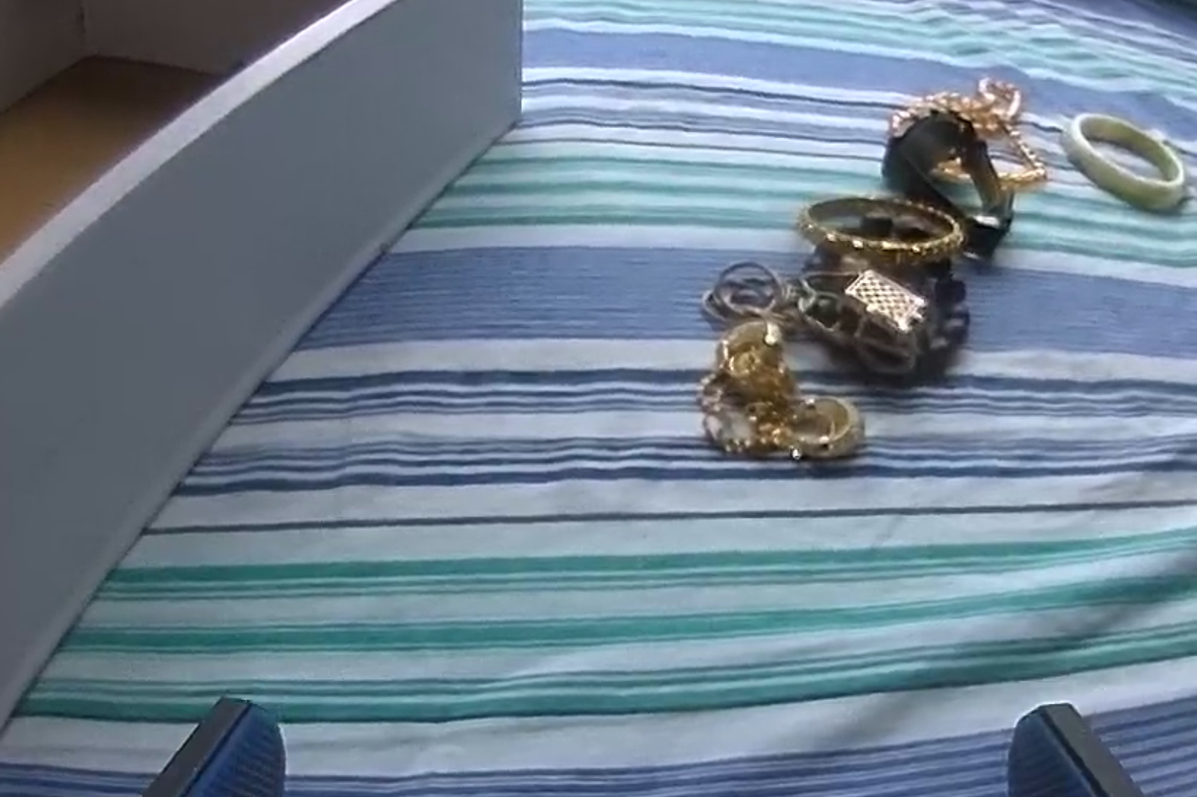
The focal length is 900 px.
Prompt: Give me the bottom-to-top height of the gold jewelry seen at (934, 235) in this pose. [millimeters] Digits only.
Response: 24

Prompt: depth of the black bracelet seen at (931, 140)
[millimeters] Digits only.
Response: 381

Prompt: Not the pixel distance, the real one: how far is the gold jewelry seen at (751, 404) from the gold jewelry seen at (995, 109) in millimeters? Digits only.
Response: 290

